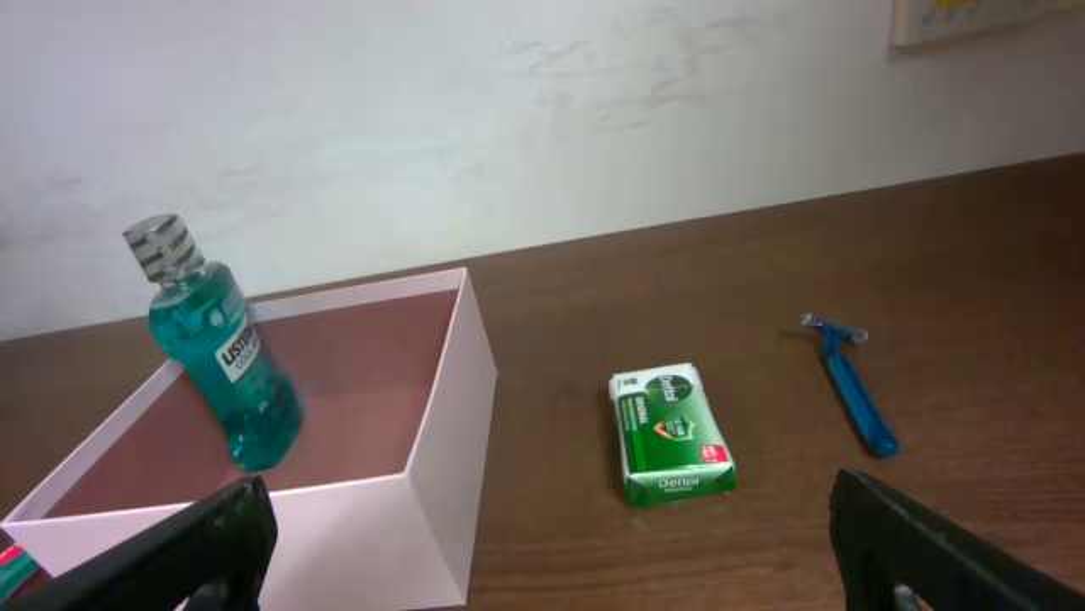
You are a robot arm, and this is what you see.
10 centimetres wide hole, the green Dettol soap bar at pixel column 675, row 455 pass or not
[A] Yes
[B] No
[A]
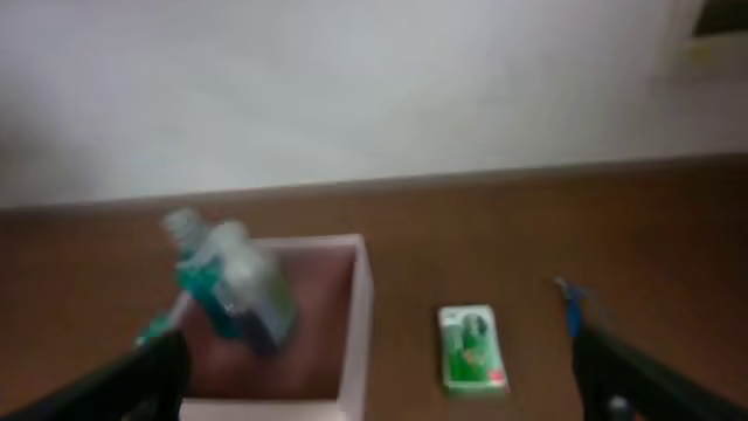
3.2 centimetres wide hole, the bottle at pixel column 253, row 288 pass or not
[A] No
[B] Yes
[A]
